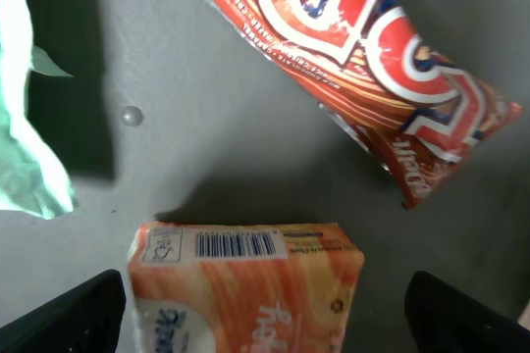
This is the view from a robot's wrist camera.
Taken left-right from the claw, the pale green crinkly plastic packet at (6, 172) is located 2.4 inches to the left.
